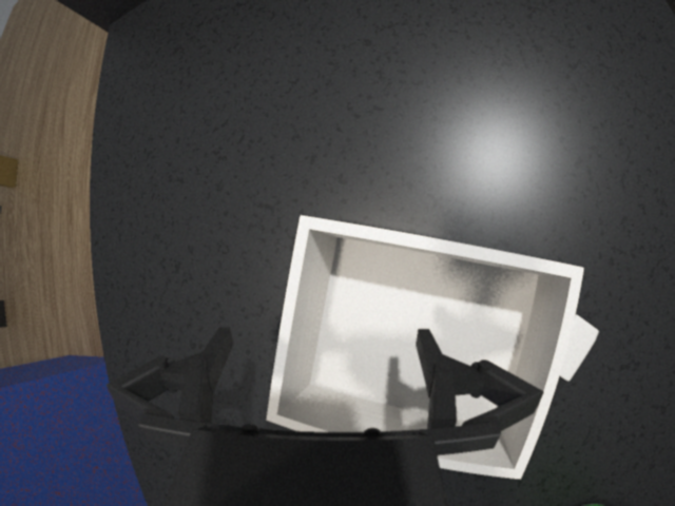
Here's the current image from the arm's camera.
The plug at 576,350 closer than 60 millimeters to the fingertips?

No

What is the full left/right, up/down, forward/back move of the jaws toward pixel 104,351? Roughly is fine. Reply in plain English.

Using the gripper's own axes, the move from the fingertips to pixel 104,351 is 218 millimeters left, 108 millimeters down and 92 millimeters forward.

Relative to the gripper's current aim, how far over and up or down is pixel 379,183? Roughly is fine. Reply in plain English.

To center pixel 379,183 on the tool axis, the gripper moves 30 millimeters right and 42 millimeters up.

